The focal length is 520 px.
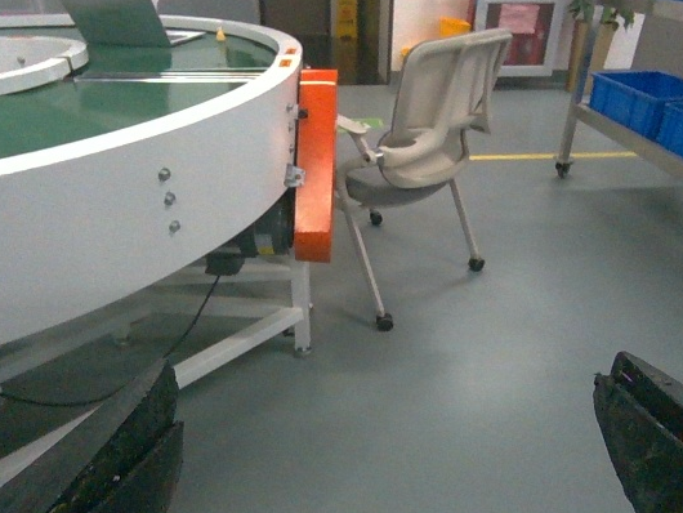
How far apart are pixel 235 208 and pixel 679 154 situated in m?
1.762

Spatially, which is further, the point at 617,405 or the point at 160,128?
the point at 160,128

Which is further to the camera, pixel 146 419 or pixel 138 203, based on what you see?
pixel 138 203

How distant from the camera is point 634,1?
206.3 cm

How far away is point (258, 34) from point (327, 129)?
639 millimetres

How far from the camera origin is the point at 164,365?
95 mm

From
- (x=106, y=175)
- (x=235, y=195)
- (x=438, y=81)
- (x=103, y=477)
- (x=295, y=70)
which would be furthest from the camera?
(x=438, y=81)

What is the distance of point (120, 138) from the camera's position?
28.76 inches

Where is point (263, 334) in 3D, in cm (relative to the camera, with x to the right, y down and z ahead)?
(-21.1, 21.2, 142.0)

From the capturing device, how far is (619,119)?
88.13 inches

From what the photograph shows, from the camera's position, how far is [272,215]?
116.9 cm

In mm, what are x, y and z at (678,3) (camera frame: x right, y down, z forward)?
(1204, -909, 1825)

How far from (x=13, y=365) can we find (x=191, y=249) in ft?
2.575

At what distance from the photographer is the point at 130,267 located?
0.790 m

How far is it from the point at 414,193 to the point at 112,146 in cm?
103.7

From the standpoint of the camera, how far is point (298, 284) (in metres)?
1.449

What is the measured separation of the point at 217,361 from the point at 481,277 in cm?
103.0

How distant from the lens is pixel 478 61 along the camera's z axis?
1.394 meters

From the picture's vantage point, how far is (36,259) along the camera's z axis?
2.260 ft

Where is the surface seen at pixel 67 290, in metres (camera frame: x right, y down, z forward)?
(-0.383, 0.048, 0.733)

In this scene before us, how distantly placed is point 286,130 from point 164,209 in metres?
0.377

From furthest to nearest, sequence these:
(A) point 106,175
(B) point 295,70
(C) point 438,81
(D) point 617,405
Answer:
(C) point 438,81, (B) point 295,70, (A) point 106,175, (D) point 617,405

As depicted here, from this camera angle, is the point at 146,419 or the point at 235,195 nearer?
the point at 146,419
